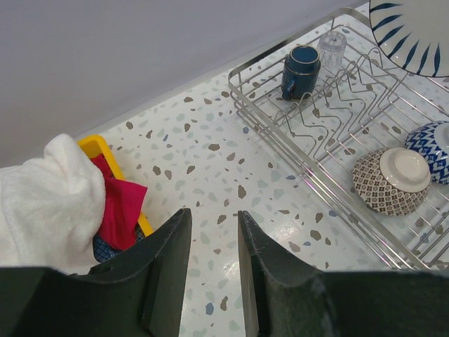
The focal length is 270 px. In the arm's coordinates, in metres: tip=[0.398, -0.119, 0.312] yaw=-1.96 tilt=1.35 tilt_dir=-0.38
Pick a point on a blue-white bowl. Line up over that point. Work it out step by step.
Blue-white bowl: at (429, 140)
Going straight down, the gripper lands at: (229, 283)
Offset right in the picture ≈ 0.329 m
Offset up in the picture ≈ 0.205 m
Picture right, in the arm's axes = (cos(yaw), sin(yaw)) = (cos(-1.96), sin(-1.96)) = (-0.379, -0.925)
Picture up, in the arm's axes = (-sin(yaw), cos(yaw)) = (0.925, -0.379)
Move = offset right × picture right + offset up × picture up = 0.329 × (-0.379, -0.925) + 0.205 × (0.925, -0.379) = (0.065, -0.382) m
Target = tip + move = (0.398, -0.119) + (0.065, -0.382) = (0.463, -0.501) m
Length of the move = √(0.065² + (-0.382)²) = 0.387 m
Lined up to begin with (within 0.02 m)? 0.387 ≥ 0.02, so no
